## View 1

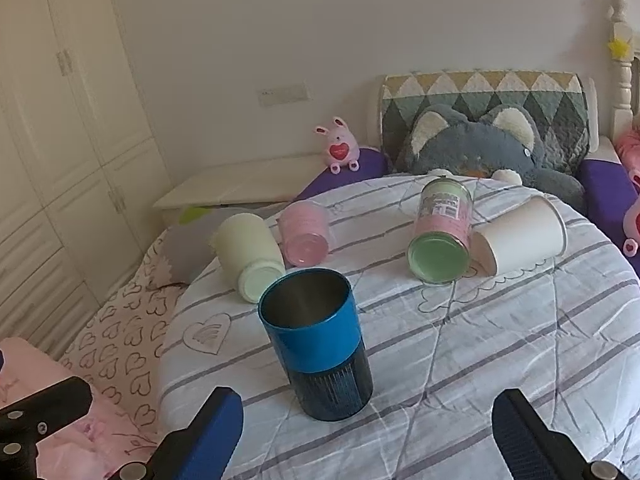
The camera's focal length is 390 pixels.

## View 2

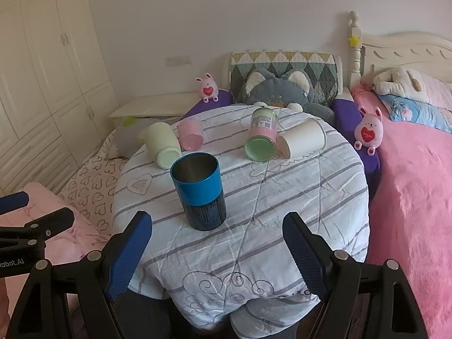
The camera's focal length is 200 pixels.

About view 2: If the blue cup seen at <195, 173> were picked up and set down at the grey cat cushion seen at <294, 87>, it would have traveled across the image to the right.
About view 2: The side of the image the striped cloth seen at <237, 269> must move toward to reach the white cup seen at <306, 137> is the right.
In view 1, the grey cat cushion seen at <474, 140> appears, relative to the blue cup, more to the right.
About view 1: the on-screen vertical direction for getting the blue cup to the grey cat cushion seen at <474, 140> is up
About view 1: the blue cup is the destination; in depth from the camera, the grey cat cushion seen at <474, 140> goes closer
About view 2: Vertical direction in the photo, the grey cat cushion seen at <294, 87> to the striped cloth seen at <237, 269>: down.
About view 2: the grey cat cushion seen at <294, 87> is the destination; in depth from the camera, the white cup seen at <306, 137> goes farther
